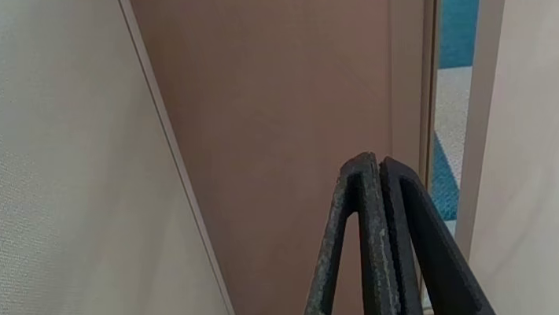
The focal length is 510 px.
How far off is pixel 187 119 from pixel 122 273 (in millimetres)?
287

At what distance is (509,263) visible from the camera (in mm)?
566

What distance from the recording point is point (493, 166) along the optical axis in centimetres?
47.7

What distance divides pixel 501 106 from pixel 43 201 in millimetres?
358

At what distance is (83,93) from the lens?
14.26 inches

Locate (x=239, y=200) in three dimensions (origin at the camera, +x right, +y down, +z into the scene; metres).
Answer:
(-0.055, 0.060, 0.724)

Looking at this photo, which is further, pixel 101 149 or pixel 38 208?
pixel 101 149

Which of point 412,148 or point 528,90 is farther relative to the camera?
point 412,148

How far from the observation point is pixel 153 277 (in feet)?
1.461

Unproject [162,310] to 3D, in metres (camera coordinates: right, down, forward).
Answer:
(-0.103, 0.135, 0.457)

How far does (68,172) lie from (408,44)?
0.399 meters

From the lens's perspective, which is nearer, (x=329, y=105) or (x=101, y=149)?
(x=101, y=149)

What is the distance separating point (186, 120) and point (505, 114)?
1.210 feet

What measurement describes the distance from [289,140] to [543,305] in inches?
15.56

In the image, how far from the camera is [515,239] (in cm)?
54.3

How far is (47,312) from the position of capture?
28.9 cm

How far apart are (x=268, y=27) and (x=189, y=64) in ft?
0.326

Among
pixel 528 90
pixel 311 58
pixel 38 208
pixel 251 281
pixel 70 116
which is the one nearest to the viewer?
pixel 38 208

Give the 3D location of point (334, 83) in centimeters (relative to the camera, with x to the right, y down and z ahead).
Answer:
(6.6, -8.7, 62.0)

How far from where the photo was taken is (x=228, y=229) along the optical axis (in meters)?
0.758

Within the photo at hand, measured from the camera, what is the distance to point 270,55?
593 mm

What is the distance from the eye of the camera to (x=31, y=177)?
0.291 m

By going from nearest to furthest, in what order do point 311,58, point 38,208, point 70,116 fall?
point 38,208 → point 70,116 → point 311,58
